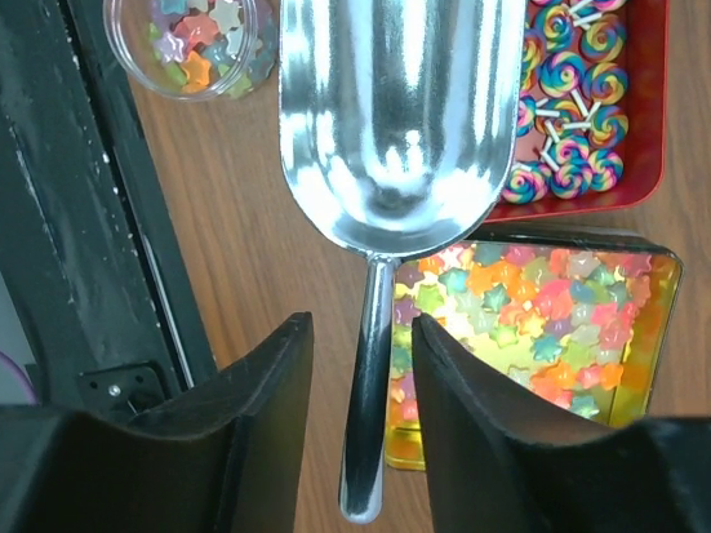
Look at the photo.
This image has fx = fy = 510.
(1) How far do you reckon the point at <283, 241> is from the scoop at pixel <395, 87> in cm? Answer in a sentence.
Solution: My estimate is 25.9 centimeters.
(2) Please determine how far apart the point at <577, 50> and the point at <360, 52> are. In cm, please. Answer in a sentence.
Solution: I'd say 24.4 centimeters.
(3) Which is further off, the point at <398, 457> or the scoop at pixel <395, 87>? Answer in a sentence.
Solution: The farther one is the point at <398, 457>.
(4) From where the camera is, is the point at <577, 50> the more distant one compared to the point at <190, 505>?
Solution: Yes
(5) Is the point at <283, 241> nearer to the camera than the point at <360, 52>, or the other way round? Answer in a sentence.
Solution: The nearer one is the point at <360, 52>.
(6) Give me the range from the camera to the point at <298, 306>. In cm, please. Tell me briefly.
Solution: Close to 38.3 centimeters.
